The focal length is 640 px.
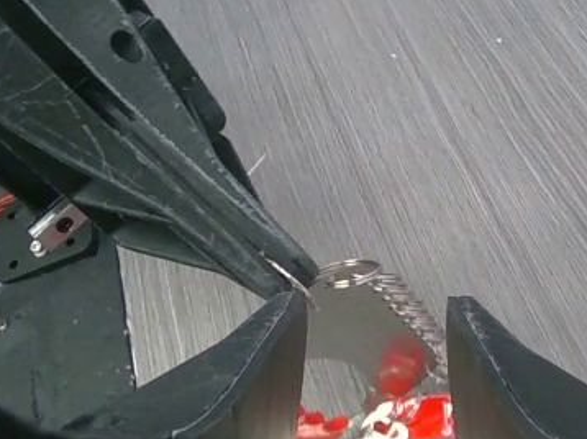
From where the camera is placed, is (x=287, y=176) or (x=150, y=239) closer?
(x=150, y=239)

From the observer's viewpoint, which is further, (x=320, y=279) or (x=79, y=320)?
(x=79, y=320)

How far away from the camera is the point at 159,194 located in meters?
0.184

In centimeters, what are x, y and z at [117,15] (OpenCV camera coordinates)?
(-4.7, -5.5, 18.2)

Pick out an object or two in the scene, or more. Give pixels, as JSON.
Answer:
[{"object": "chain", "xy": [418, 313]}]

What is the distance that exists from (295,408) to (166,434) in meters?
0.070

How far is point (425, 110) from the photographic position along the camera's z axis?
1.356 feet

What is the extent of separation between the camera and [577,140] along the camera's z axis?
369mm

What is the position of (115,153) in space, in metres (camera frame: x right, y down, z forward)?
(-0.048, -0.018, 0.183)

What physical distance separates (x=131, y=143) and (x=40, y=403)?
263mm

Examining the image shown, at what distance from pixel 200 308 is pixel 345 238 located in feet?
0.313

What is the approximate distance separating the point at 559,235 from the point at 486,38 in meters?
0.158

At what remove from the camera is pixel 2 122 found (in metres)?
0.175

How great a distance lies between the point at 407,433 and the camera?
30.9cm

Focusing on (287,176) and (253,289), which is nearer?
(253,289)

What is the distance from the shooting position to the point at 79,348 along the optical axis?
15.85 inches

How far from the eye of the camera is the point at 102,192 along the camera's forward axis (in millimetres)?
211

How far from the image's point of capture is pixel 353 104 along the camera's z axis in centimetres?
43.4
